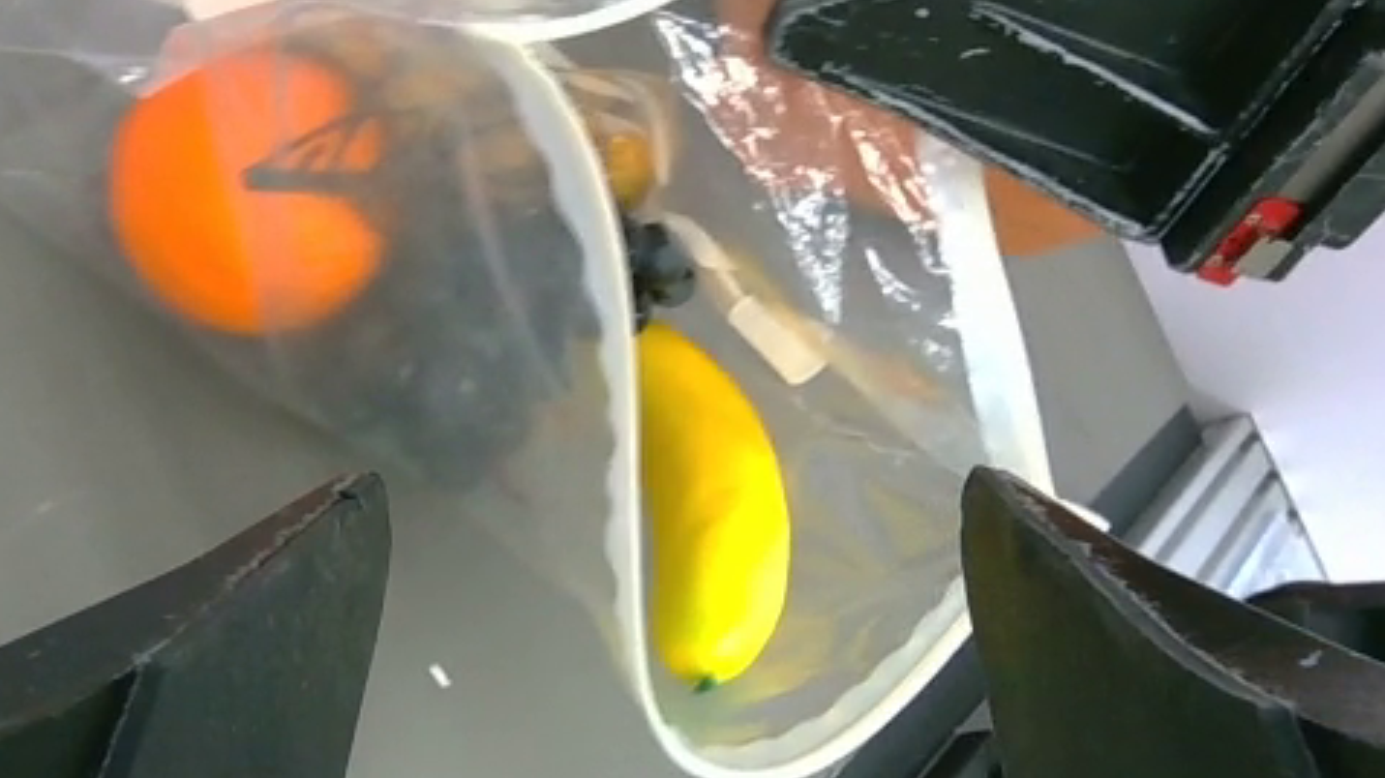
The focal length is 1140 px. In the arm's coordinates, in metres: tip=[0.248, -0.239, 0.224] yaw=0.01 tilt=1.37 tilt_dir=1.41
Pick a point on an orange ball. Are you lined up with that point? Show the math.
Orange ball: pixel (245, 254)
Where the gripper would land if lowered vertically: (176, 686)
Offset right in the image ≈ -0.021 m (measured in the arm's xy plane; from this camera angle, the point appears right of the landing spot)
Offset up in the image ≈ 0.092 m
Image right, in the arm's axes = (cos(yaw), sin(yaw)) = (cos(0.01), sin(0.01)) = (1.000, 0.010)
Image up, in the arm's axes = (-sin(yaw), cos(yaw)) = (-0.010, 1.000)
Move = offset right × image right + offset up × image up = -0.021 × (1.000, 0.010) + 0.092 × (-0.010, 1.000) = (-0.022, 0.092) m
Target = tip + move = (0.248, -0.239) + (-0.022, 0.092) = (0.226, -0.147) m
Distance to move = √((-0.022)² + 0.092²) = 0.095 m
Lined up (within 0.02 m)? 0.095 ≥ 0.02, so no
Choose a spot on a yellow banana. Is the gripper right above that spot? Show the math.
Yellow banana: pixel (715, 494)
Where the gripper would land if lowered vertically: (176, 686)
Offset right in the image ≈ 0.075 m
Offset up in the image ≈ 0.035 m
Image right, in the arm's axes = (cos(yaw), sin(yaw)) = (cos(0.01), sin(0.01)) = (1.000, 0.010)
Image up, in the arm's axes = (-sin(yaw), cos(yaw)) = (-0.010, 1.000)
Move = offset right × image right + offset up × image up = 0.075 × (1.000, 0.010) + 0.035 × (-0.010, 1.000) = (0.075, 0.036) m
Target = tip + move = (0.248, -0.239) + (0.075, 0.036) = (0.323, -0.203) m
Distance to move = √(0.075² + 0.036²) = 0.083 m
Lined up (within 0.02 m)? 0.083 ≥ 0.02, so no
